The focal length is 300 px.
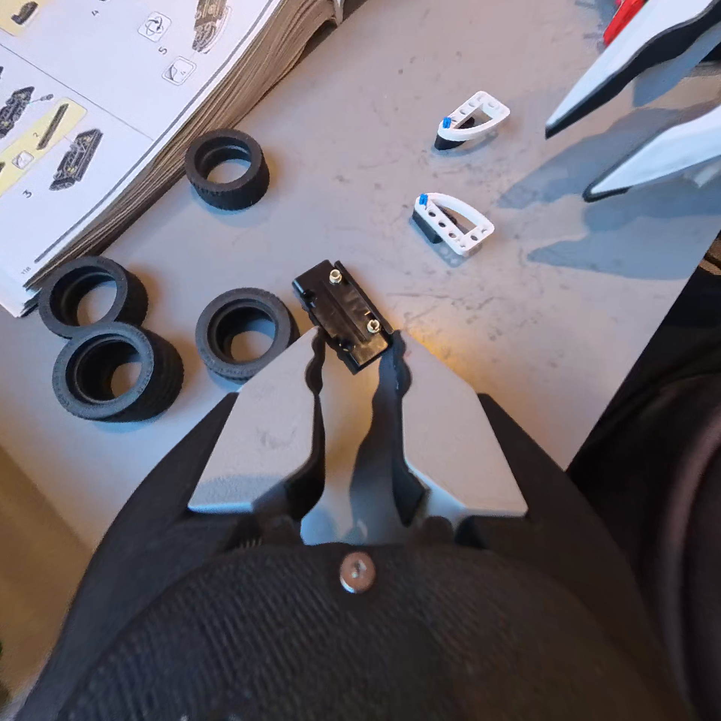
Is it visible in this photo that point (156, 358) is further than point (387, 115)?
No

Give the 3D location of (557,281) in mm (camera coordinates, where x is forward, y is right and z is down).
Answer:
(163, 106, -43)

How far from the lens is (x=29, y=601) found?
126 mm

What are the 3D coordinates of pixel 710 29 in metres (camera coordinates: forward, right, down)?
(0.125, 0.145, -0.137)

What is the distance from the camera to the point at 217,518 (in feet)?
0.202

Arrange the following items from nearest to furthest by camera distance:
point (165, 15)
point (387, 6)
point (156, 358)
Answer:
point (156, 358), point (165, 15), point (387, 6)

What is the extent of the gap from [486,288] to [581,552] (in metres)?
0.132

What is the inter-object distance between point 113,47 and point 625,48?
0.260 m

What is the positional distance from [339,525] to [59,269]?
0.181m

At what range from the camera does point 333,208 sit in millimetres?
173

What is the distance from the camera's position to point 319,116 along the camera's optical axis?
18.8 centimetres

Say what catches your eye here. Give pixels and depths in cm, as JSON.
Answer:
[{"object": "open instruction booklet", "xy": [97, 97], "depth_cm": 17.0}, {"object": "grey table", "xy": [390, 58], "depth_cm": 20.0}]

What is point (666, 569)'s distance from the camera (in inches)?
6.42

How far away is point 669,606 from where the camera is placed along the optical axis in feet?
0.512

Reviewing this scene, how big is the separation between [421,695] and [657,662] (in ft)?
0.117

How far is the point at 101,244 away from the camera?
0.537 feet

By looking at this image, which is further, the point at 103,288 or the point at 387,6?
the point at 387,6

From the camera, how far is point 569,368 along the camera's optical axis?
15.2 centimetres
